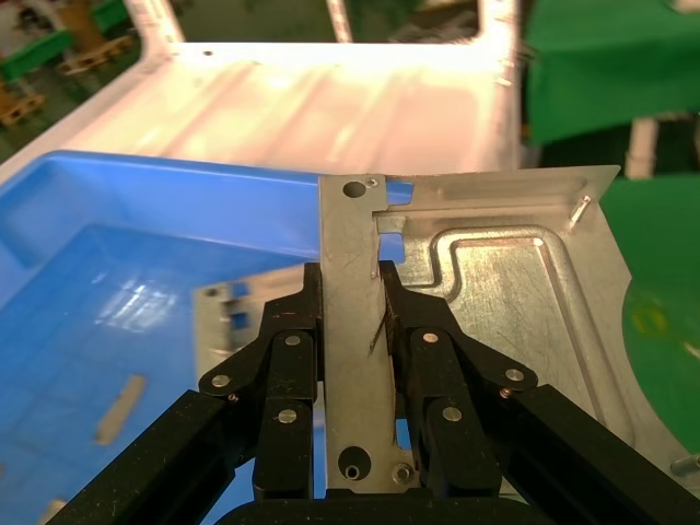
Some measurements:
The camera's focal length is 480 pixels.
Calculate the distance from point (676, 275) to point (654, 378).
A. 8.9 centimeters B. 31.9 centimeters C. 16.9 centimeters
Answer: C
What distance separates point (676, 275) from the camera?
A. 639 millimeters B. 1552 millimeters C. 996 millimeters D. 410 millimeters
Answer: A
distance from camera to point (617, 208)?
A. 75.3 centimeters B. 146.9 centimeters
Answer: A
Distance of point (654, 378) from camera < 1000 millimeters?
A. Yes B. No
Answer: A
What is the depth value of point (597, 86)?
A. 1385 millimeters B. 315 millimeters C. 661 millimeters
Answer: A
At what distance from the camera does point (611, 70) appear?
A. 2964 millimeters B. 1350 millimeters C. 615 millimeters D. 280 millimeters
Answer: B
